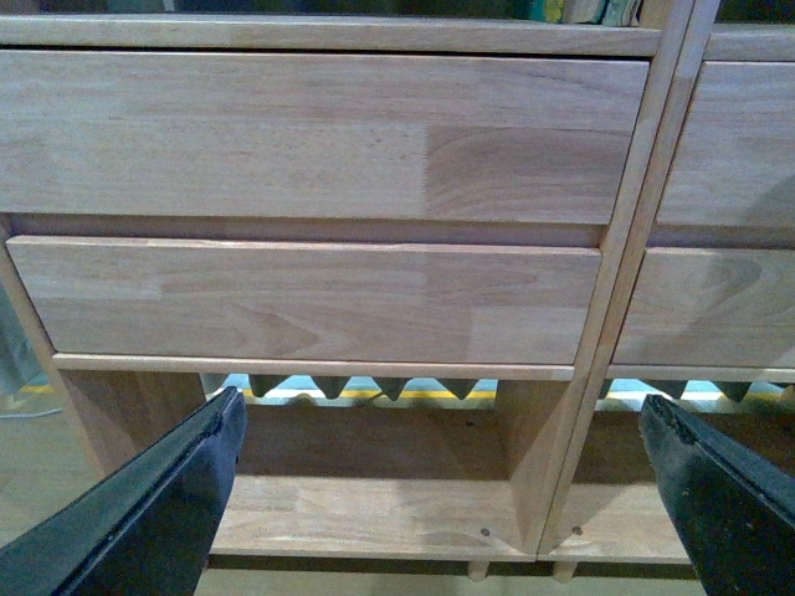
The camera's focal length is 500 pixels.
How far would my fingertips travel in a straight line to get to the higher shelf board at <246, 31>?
13.9 in
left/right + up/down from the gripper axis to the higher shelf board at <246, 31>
left by 4.6 in, up by 2.5 in
